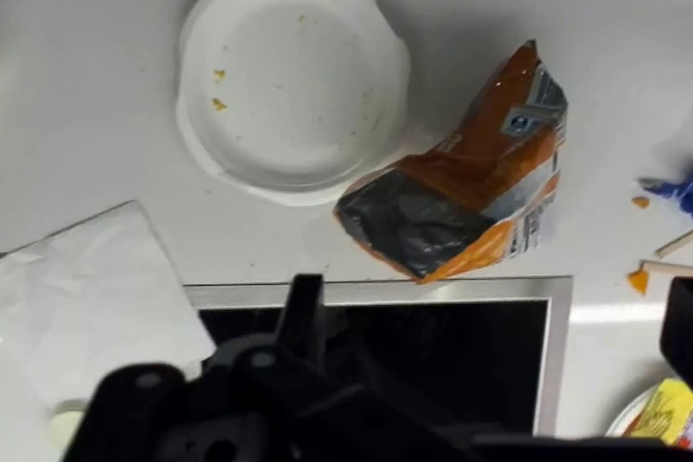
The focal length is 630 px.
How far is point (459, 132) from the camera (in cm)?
41.2
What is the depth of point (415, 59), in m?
0.41
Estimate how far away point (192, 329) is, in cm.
44.2
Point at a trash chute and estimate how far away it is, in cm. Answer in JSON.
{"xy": [555, 352], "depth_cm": 48.1}
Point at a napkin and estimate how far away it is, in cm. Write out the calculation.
Pixel: (93, 296)
Edges: (15, 360), (176, 274)
Span in pixels = sqrt((176 - 15)^2 + (360 - 274)^2) = 183 px
True span ≈ 12.6 cm
Distance = focal length * true span / span in pixels = 630 * 12.6 / 183 = 43.4 cm
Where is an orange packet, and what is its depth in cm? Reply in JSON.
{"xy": [481, 179], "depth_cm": 30.8}
